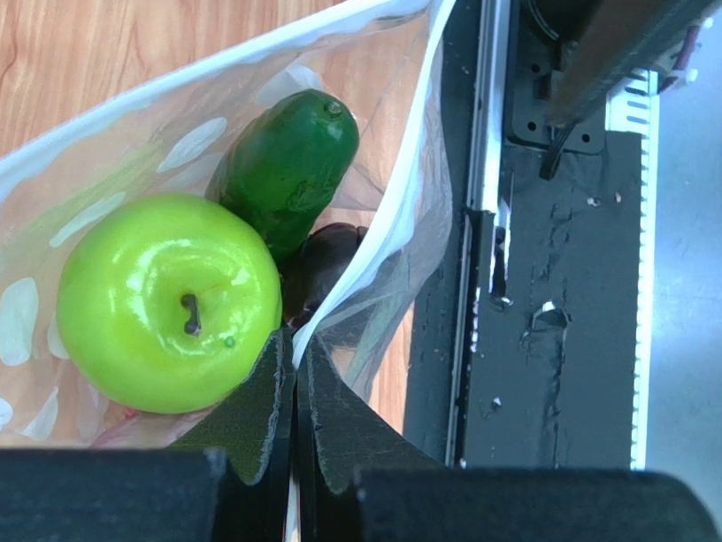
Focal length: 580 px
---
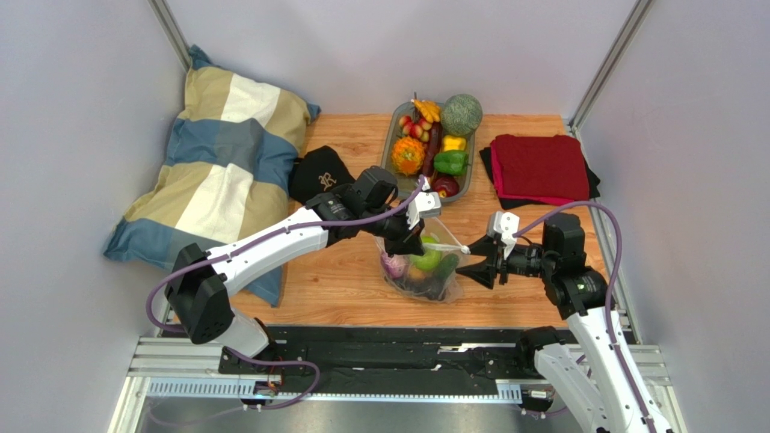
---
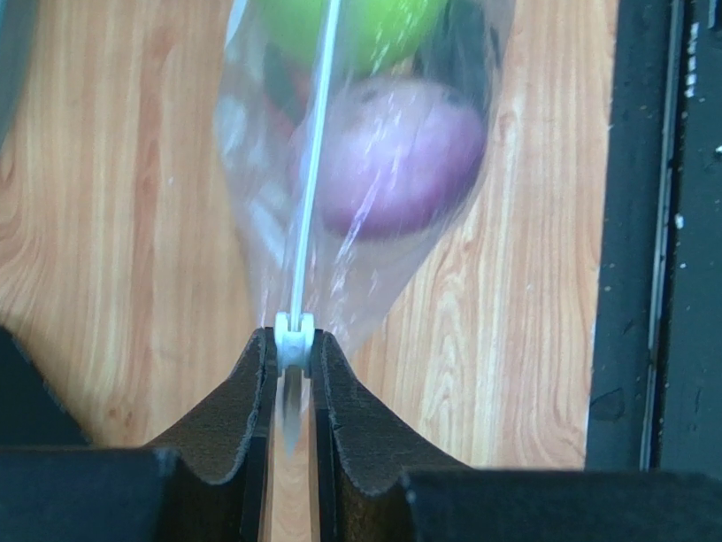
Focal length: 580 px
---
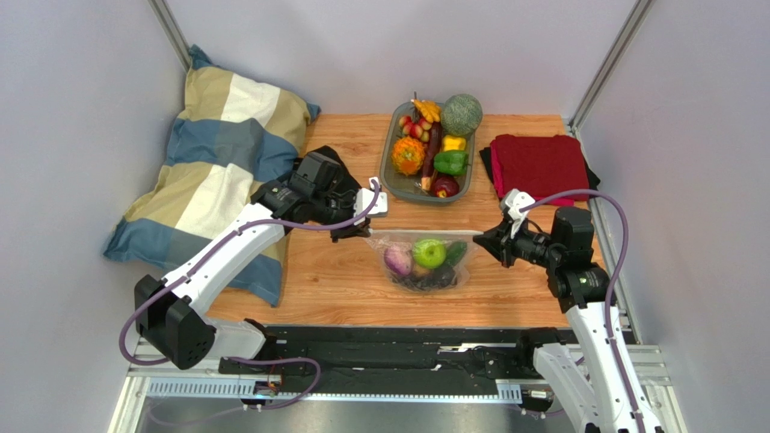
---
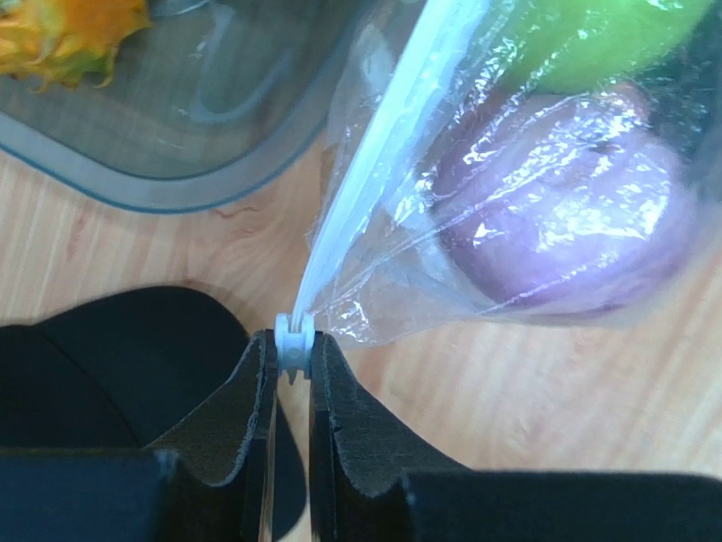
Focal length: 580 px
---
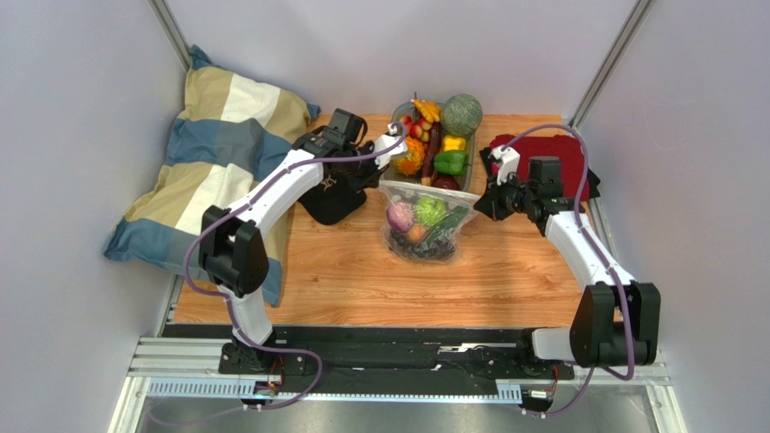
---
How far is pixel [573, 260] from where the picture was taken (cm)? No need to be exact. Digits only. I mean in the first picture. 39
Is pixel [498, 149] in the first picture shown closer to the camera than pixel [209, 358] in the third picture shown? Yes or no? no
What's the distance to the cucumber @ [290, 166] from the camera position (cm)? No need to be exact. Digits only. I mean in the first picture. 17
